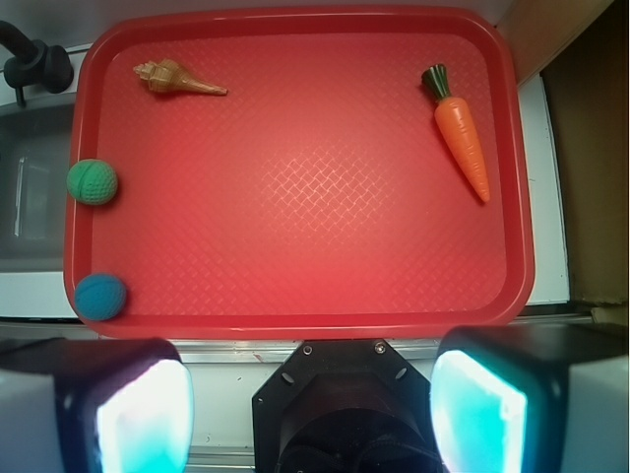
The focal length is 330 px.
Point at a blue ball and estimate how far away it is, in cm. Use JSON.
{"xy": [99, 296], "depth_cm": 28.1}
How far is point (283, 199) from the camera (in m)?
0.31
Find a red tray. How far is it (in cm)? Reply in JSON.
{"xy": [305, 196], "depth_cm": 31.3}
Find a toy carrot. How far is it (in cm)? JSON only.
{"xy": [461, 134], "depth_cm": 29.4}
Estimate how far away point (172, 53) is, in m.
0.33
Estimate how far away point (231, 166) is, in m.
0.32
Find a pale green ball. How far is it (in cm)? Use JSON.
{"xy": [92, 182], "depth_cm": 29.2}
